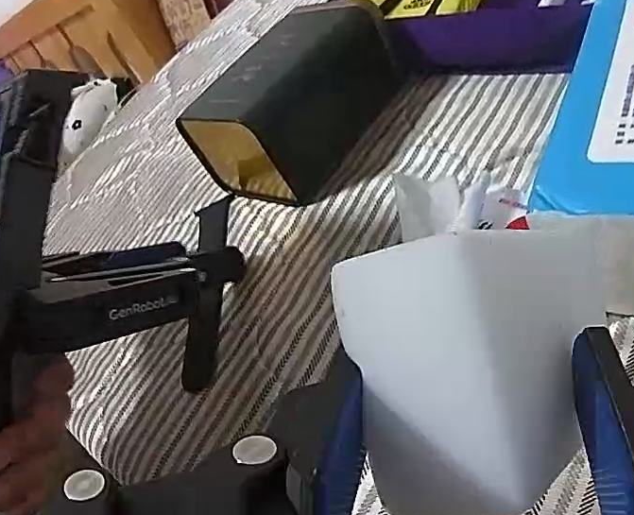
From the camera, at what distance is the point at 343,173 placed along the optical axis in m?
0.328

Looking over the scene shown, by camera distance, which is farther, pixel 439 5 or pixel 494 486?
pixel 439 5

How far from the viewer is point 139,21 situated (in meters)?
1.066

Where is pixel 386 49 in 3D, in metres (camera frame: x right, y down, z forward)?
(0.040, -0.127, 0.342)

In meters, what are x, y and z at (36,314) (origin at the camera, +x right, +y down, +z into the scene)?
(-0.107, 0.023, 0.201)

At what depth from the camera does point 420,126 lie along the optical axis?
323mm

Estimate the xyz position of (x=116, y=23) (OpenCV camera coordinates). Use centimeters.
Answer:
(-43.1, -44.8, 107.2)

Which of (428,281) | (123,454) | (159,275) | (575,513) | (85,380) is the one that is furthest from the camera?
(85,380)

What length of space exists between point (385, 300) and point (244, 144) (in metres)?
0.222

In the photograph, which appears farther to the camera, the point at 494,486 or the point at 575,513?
the point at 575,513

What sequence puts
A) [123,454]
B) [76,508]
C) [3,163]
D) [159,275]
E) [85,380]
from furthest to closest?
[85,380] > [123,454] > [159,275] > [3,163] > [76,508]

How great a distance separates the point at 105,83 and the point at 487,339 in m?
1.471

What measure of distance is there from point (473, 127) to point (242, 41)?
352mm

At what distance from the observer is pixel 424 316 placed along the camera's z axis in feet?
0.315

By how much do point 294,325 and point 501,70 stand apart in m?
0.191

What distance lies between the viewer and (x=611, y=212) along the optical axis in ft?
0.487

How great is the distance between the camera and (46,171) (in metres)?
0.208

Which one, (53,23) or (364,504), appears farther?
(53,23)

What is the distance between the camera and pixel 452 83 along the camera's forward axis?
33.6cm

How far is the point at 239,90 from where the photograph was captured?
31.4 cm

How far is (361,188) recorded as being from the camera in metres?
0.311

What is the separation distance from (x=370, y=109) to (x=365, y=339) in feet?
0.871

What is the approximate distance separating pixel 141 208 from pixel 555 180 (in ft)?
1.110
